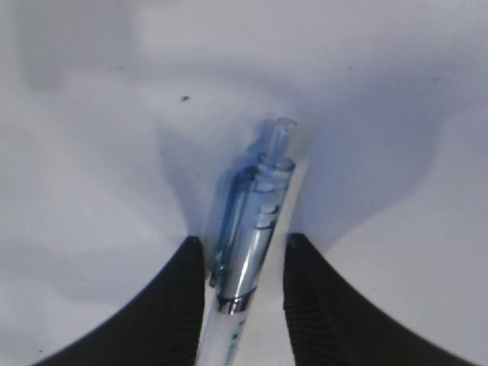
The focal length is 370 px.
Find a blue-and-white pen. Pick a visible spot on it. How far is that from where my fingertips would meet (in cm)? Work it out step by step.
Where the fingertips would meet: pixel (241, 246), depth ≈ 12.1 cm
Blue-and-white pen: pixel (260, 187), depth ≈ 10.0 cm
Forward = object depth - fingertip depth = 10.0 - 12.1 = -2.1 cm
Right of the fingertips ≈ 0.5 cm
Down from the fingertips ≈ -2.0 cm
Total distance = sqrt(forward^2 + right^2 + down^2) = sqrt((-2.1)^2 + 0.5^2 + (-2.0)^2) = 2.9 cm
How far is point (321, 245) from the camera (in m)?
0.117
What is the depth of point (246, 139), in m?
0.104
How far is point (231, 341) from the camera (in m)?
0.123
